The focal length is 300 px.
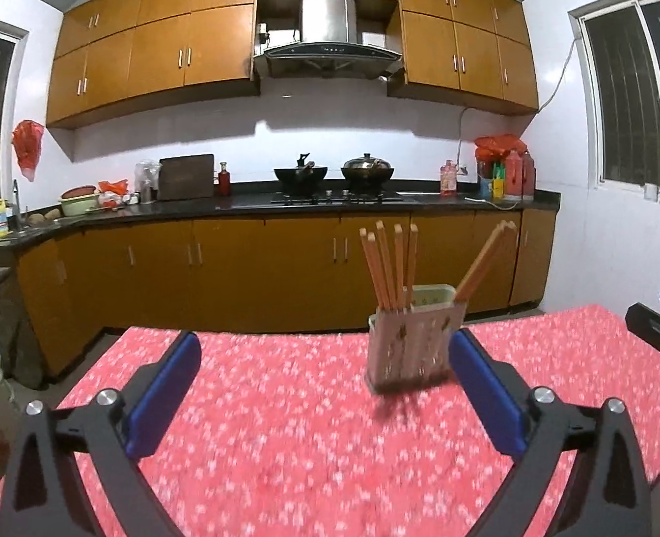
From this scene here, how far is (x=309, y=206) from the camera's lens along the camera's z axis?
147.8 cm

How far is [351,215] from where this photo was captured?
1524mm

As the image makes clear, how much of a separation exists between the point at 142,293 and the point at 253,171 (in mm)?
1077

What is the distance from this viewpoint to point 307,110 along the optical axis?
6.064 feet

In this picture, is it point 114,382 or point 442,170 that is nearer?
point 114,382

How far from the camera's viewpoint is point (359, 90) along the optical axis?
6.038 feet

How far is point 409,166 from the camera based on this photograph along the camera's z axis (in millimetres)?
2037

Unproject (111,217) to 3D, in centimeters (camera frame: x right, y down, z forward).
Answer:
(-125.8, -27.5, 138.5)

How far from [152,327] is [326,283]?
3.596 ft

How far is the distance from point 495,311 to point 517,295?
0.20 metres

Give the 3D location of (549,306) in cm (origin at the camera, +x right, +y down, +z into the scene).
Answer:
(163.4, 31.1, 180.3)

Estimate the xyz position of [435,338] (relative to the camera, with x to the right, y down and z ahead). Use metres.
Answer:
(0.150, 0.101, 0.404)

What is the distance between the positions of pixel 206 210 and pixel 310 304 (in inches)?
29.46

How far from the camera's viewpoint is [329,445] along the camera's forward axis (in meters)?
0.33

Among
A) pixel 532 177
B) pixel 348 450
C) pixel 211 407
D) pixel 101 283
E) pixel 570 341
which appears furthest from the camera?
pixel 532 177

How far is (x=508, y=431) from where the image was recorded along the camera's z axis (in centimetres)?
6.5

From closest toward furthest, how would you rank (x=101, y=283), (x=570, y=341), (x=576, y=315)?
1. (x=570, y=341)
2. (x=576, y=315)
3. (x=101, y=283)

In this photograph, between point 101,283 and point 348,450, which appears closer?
point 348,450

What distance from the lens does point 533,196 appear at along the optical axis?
185.6 cm

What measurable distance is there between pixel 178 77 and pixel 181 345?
6.175ft

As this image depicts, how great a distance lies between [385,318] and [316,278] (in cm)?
124.3

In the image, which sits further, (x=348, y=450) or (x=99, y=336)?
(x=99, y=336)

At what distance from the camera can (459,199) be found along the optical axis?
5.791ft
